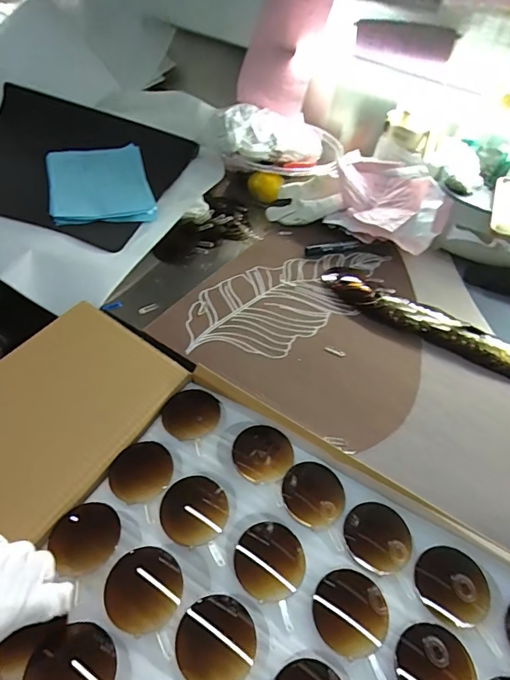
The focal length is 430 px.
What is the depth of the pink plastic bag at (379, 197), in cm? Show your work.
Edges: (338, 172), (451, 207)
Actual size ≈ 20.0 cm
Size in the image = √((451 − 338)² + (207 − 172)²) = 118 px
Depth = focal length × actual size / size in the image = 430 × 20.0 / 118 = 72.9 cm
